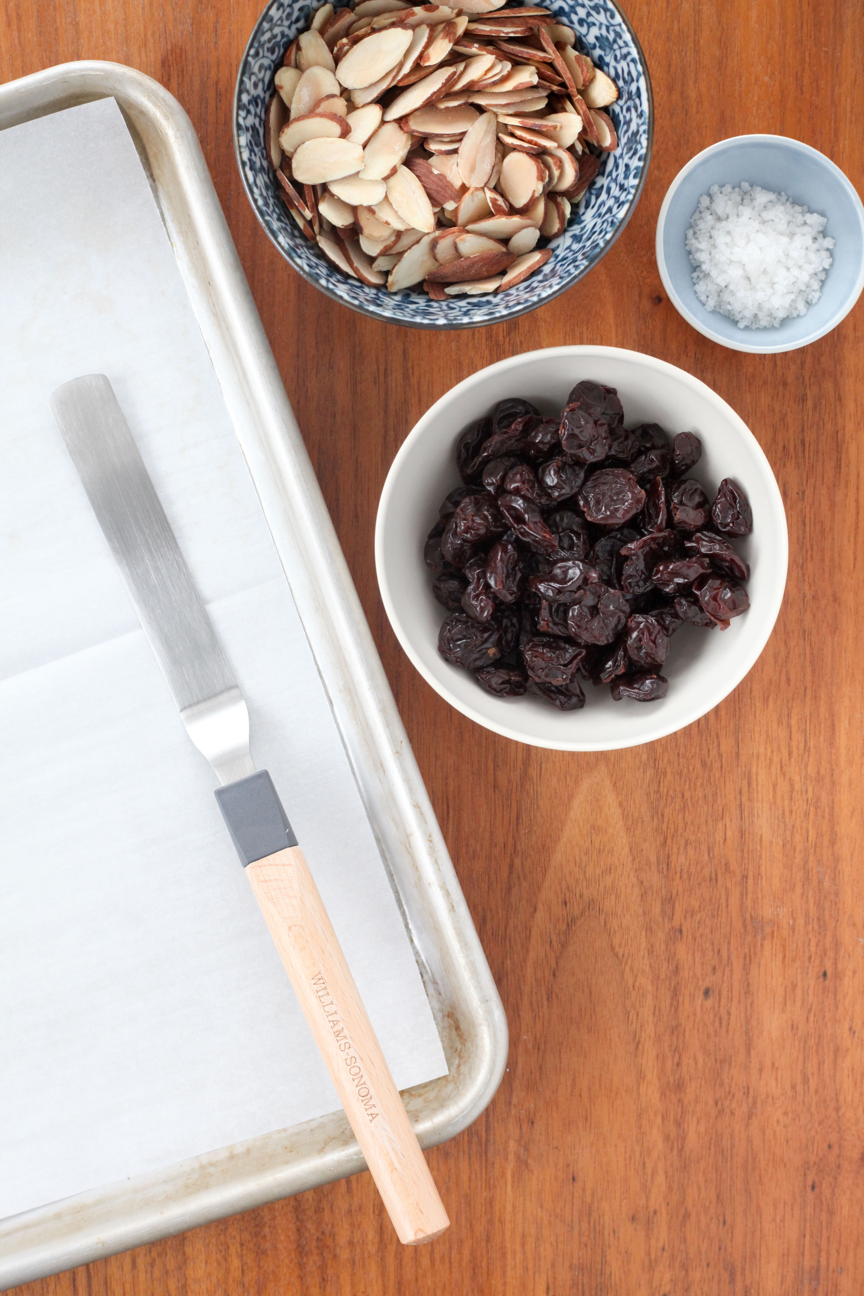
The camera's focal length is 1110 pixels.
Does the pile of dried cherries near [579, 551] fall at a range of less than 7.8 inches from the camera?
No.
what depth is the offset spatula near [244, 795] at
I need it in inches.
Approx. 13.8 inches.
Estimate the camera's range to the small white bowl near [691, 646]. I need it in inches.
Approx. 14.0 inches.
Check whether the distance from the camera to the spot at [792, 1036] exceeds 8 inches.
Yes.
